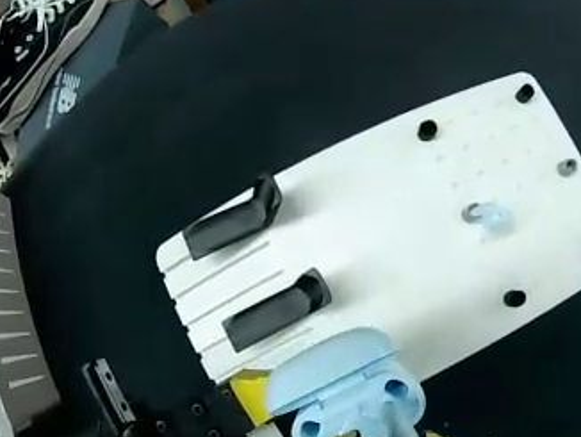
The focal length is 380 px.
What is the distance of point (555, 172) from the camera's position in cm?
20.7

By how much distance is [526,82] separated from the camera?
22.2 cm

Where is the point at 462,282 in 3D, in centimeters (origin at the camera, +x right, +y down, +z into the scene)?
(10.4, 3.8, 20.9)

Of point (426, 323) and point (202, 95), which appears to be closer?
point (426, 323)

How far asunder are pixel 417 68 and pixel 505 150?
87 millimetres

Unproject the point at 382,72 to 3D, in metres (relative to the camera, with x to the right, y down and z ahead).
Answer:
(0.059, -0.107, 0.252)

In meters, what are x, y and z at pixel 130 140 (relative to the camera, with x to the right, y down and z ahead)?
(-0.134, -0.068, 0.290)

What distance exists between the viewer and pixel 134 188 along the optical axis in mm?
280

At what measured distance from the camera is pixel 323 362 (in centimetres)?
10.6

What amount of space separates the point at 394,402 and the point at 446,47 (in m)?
0.25

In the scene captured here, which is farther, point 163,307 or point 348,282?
point 163,307

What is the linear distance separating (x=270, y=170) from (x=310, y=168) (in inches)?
1.20

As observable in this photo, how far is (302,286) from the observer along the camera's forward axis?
206 mm

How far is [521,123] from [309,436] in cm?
23.4

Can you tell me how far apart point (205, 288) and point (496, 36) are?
28.3 cm

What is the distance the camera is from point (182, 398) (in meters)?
0.24

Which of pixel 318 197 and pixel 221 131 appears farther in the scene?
pixel 221 131

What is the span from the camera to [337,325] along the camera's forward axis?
221mm

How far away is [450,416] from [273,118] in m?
0.24

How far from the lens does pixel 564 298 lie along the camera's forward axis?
19.2 centimetres

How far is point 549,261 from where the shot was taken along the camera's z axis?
19.8 centimetres
